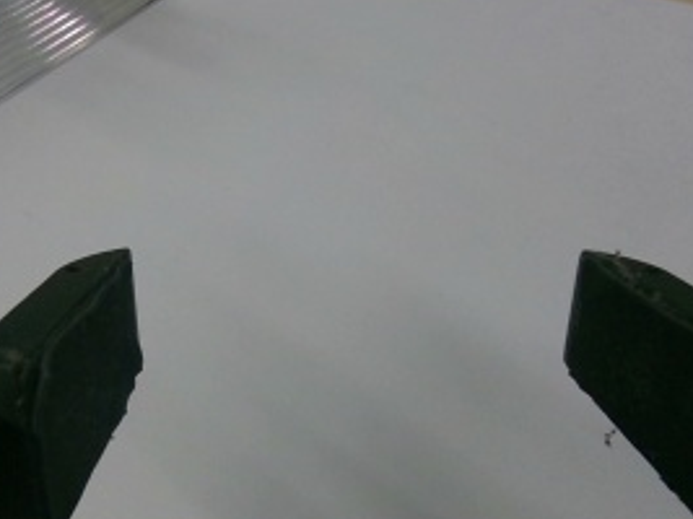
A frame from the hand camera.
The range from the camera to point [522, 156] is 25.3 cm.
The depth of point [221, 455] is 18.1 cm.
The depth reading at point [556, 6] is 31.8 cm.
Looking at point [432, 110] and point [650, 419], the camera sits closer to point [650, 419].
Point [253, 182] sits 24.9 cm from the camera.
